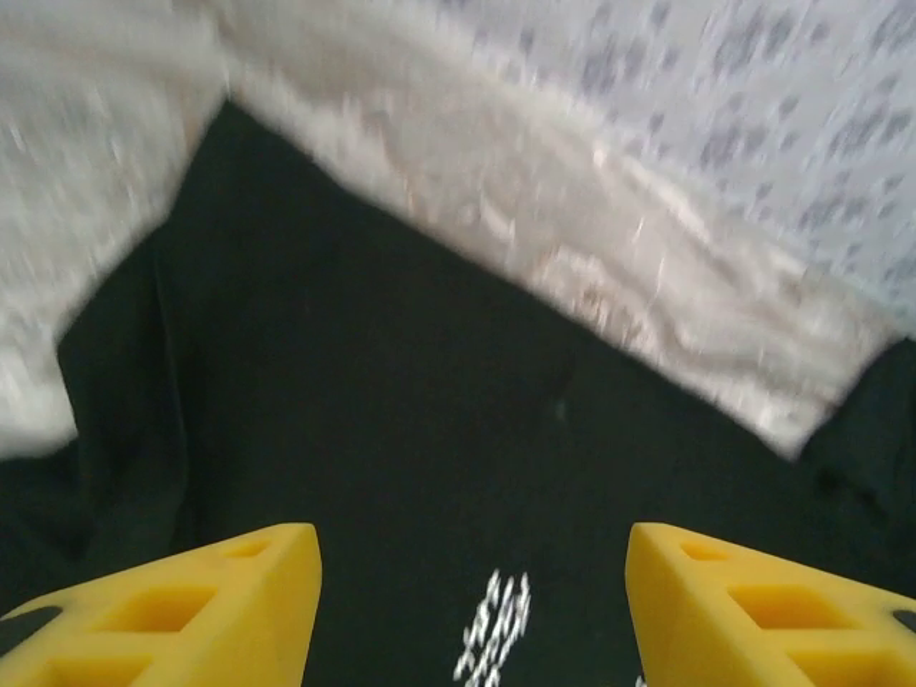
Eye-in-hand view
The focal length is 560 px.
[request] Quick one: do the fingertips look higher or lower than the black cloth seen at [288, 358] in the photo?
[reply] Lower
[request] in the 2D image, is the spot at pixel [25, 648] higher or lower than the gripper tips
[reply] Lower
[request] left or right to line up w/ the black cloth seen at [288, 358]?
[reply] Left
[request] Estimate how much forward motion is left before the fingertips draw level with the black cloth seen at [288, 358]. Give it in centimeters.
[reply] ~17 centimeters
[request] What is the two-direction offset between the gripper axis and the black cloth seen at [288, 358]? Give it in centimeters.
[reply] Left: 9 centimeters, down: 5 centimeters
